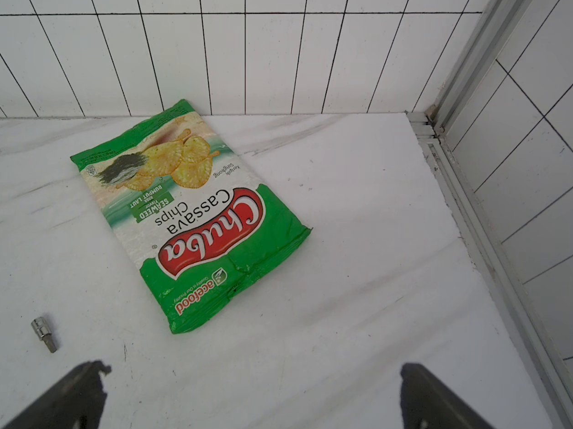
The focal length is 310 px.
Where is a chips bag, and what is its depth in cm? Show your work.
Pixel: (189, 215)
Opposite edges: (124, 248), (254, 171)
Size in the image = √((254 - 124)² + (248 - 171)²) = 151 px
Actual size ≈ 17.6 cm
Depth = focal length × actual size / size in the image = 310 × 17.6 / 151 = 36.1 cm
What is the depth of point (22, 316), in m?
0.309
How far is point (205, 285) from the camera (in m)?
0.308
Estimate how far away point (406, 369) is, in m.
0.093
